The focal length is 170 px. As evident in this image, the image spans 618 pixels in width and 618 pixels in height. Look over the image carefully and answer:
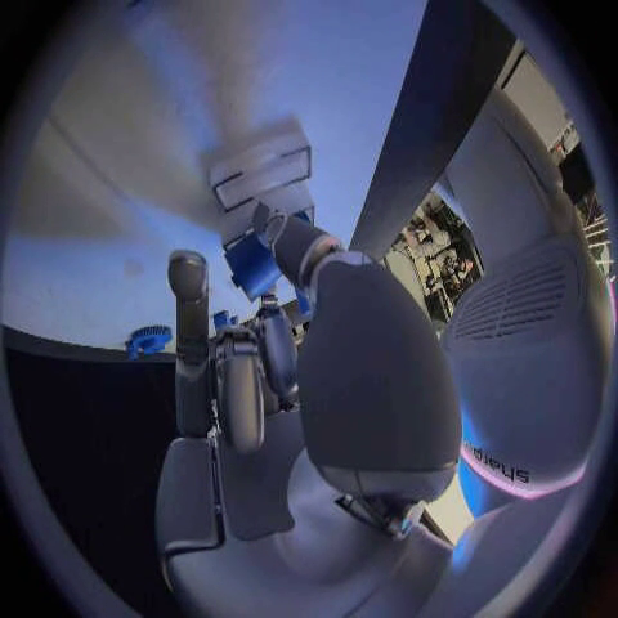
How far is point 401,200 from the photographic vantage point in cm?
18.4

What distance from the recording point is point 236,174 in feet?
0.252

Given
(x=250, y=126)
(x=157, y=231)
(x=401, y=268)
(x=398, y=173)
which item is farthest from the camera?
(x=401, y=268)

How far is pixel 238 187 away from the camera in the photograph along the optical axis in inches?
3.29

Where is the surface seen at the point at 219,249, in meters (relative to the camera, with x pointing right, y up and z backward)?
(-0.073, 0.041, -0.134)

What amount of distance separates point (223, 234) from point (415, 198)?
0.239m

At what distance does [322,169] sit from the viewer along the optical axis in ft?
0.358

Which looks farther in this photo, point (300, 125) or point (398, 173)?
point (398, 173)

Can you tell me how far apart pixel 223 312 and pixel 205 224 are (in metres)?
0.144

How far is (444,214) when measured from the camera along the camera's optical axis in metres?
1.502

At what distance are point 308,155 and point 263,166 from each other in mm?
26

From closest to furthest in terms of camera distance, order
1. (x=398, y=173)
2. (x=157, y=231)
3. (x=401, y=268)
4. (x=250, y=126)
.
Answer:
(x=250, y=126), (x=157, y=231), (x=398, y=173), (x=401, y=268)

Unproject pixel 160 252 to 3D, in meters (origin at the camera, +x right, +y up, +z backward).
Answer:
(-0.111, 0.035, -0.103)

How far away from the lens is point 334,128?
0.274 ft

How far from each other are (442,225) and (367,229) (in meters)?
2.090

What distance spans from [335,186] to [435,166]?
13.6cm

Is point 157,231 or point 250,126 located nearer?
point 250,126

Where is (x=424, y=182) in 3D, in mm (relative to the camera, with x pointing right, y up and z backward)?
(147, 125, -161)

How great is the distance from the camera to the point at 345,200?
148mm

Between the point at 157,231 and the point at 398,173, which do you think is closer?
the point at 157,231

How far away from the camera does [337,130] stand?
0.086 m

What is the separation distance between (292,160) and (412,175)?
148 millimetres

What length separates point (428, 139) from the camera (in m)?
0.105
